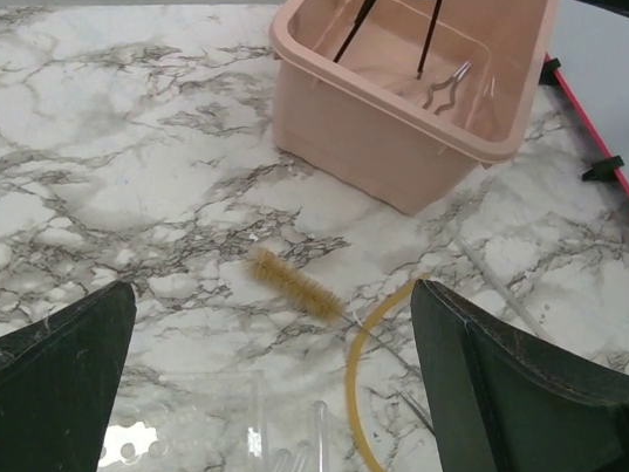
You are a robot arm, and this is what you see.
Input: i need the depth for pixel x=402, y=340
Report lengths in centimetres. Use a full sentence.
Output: The z-distance from the camera to pixel x=402, y=340 is 45.1 cm.
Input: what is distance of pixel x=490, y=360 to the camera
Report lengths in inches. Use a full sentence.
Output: The range from the camera to pixel x=490, y=360 is 3.7 in.
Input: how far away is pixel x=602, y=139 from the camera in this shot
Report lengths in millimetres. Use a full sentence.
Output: The distance from the camera to pixel x=602, y=139 is 598 mm.
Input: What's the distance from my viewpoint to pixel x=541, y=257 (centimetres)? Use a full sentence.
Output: Pixel x=541, y=257 lies at roughly 53.4 cm from the camera.
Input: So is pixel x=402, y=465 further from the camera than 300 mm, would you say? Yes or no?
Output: Yes
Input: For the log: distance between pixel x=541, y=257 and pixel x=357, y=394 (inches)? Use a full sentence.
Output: A straight line from pixel x=541, y=257 to pixel x=357, y=394 would be 10.1 in long.
